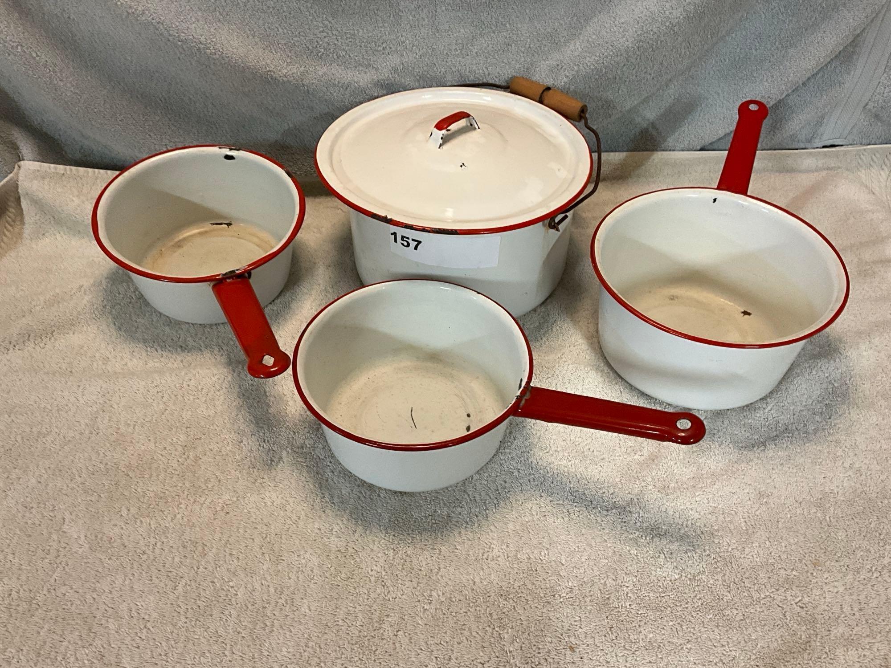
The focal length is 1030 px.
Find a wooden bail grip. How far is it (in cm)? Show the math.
Position in the image: (549, 97)
Opposite edges: (510, 80), (586, 112)
Size in pixels = √((586 − 510)² + (112 − 80)²) = 82 px
Physical size ≈ 7.2 cm
Depth = focal length × physical size ÷ size in pixels = 1030 × 7.2 ÷ 82 = 90.4 cm
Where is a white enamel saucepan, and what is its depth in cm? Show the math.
Position in the image: (435, 383)
Opposite edges: (293, 361), (703, 429)
Size in pixels = √((703 − 293)² + (429 − 361)²) = 416 px
Physical size ≈ 33.3 cm
Depth = focal length × physical size ÷ size in pixels = 1030 × 33.3 ÷ 416 = 82.4 cm
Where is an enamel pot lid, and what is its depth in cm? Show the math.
Position in the image: (454, 159)
Opposite edges: (315, 156), (590, 164)
Size in pixels = √((590 − 315)² + (164 − 156)²) = 275 px
Physical size ≈ 22.5 cm
Depth = focal length × physical size ÷ size in pixels = 1030 × 22.5 ÷ 275 = 84.3 cm
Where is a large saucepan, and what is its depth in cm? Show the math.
Position in the image: (713, 284)
Opposite edges: (644, 391), (764, 105)
Size in pixels = √((764 − 644)² + (391 − 105)²) = 310 px
Physical size ≈ 26.3 cm
Depth = focal length × physical size ÷ size in pixels = 1030 × 26.3 ÷ 310 = 87.4 cm
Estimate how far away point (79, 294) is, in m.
0.924
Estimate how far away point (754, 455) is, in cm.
81.3
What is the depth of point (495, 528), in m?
0.770
